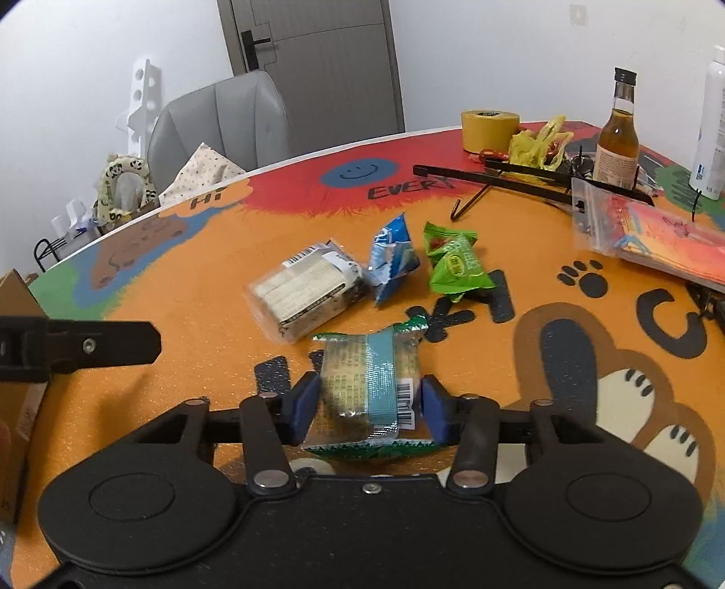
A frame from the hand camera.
- Depth reading at the spot at [631, 236]?
Options: 7.5 centimetres | 12.3 centimetres | 20.1 centimetres
- 20.1 centimetres
- Can you estimate how far the spot at [261, 247] is from the spot at [106, 210]?
Options: 74.1 centimetres | 168.3 centimetres | 111.7 centimetres
- 168.3 centimetres
- how far is it the spot at [443, 399] to the spot at [177, 142]
Options: 110.6 centimetres | 55.8 centimetres
- 110.6 centimetres
- For the spot at [336, 42] and the spot at [177, 142], whose distance to the camera is larger?
Options: the spot at [336, 42] | the spot at [177, 142]
- the spot at [336, 42]
